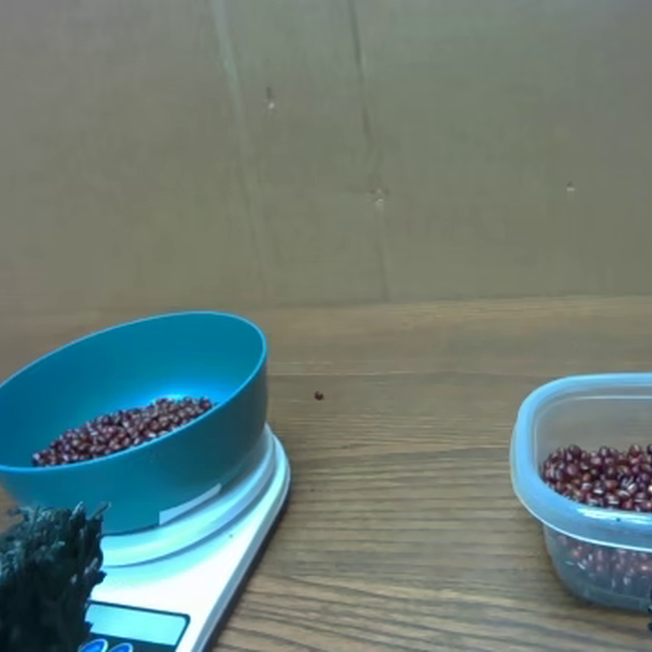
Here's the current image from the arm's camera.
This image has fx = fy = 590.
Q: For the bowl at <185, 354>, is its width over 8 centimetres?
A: yes
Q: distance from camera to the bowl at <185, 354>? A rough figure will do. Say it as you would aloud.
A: forty-two centimetres
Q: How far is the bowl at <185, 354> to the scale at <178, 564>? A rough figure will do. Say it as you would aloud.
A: fifteen centimetres
